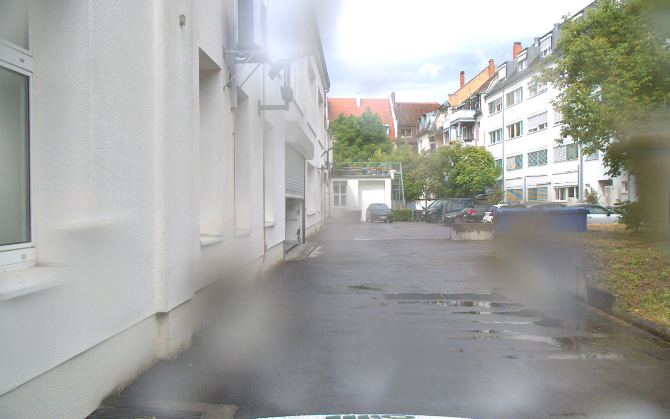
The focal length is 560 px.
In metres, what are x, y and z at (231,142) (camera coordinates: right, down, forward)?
(-1.63, -0.90, 8.42)

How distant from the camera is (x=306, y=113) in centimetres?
2273

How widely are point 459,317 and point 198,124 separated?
4426 mm

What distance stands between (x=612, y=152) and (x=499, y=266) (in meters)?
3.56

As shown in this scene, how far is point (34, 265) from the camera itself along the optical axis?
12.2ft

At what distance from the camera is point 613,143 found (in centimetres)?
1213

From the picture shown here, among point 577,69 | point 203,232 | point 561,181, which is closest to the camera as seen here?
point 203,232

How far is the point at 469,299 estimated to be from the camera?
967 cm

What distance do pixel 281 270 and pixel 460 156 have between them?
47692 millimetres

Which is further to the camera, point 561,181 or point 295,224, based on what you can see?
point 561,181

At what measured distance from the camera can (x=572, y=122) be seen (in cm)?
1266

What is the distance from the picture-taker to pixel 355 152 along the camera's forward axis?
7940cm

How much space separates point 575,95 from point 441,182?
47905mm

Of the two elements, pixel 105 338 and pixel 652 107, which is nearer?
pixel 105 338

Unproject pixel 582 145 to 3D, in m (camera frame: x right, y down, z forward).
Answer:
(5.78, -1.38, 13.47)

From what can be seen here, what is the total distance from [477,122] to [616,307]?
59.5 meters

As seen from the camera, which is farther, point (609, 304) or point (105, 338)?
point (609, 304)

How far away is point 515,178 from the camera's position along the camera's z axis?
179 feet

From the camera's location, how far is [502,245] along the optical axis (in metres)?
14.7

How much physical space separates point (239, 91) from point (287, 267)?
5.59 metres

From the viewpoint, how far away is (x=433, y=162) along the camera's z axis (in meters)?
57.2

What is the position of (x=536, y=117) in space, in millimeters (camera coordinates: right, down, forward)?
(17313, -7481, 49800)

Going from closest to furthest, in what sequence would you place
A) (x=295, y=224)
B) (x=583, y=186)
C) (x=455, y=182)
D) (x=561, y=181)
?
(x=295, y=224)
(x=583, y=186)
(x=561, y=181)
(x=455, y=182)
